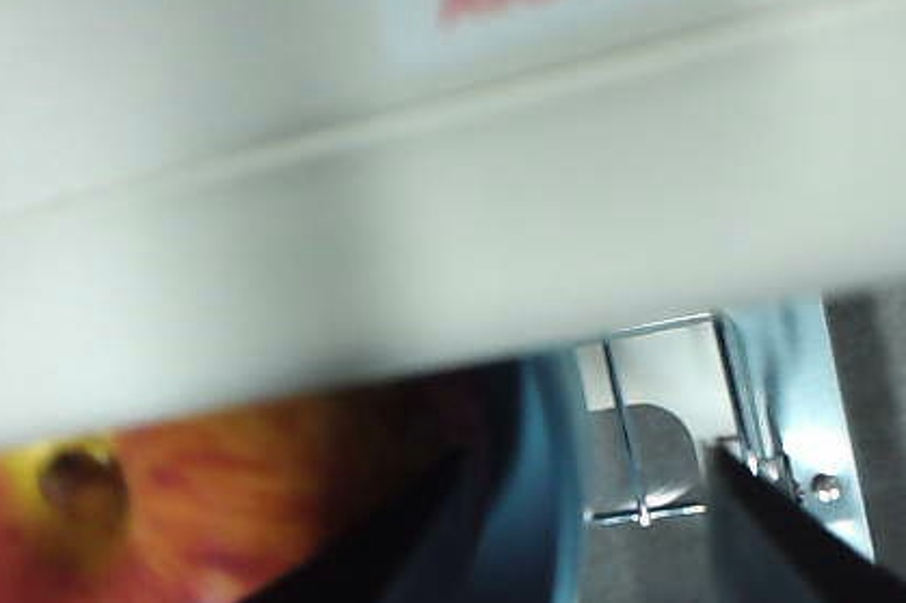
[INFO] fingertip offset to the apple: Left 63 millimetres / down 3 millimetres / back 12 millimetres.
